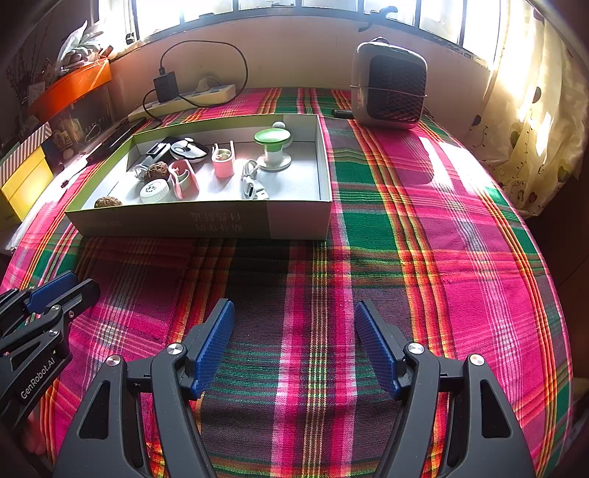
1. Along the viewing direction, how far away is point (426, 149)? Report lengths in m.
~0.257m
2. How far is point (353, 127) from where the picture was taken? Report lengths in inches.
~11.1in
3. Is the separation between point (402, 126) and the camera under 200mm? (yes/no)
No
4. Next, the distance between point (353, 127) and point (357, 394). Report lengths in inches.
~12.3in
